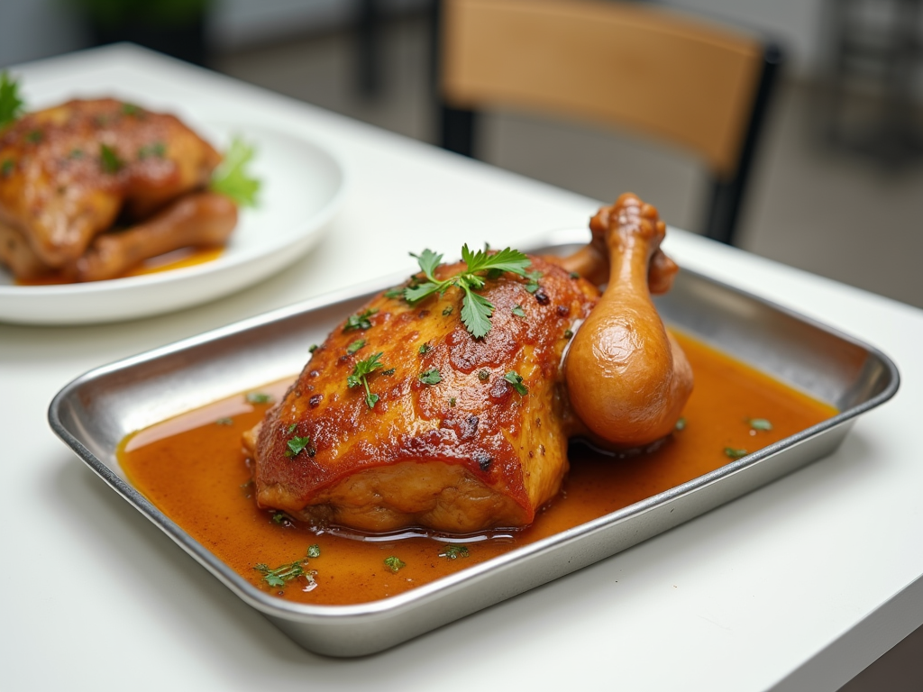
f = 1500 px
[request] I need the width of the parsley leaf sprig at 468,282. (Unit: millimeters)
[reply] About 47mm across.
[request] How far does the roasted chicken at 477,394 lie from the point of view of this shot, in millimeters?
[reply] Close to 537mm.
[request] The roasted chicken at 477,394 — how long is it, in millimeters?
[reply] Approximately 167mm.
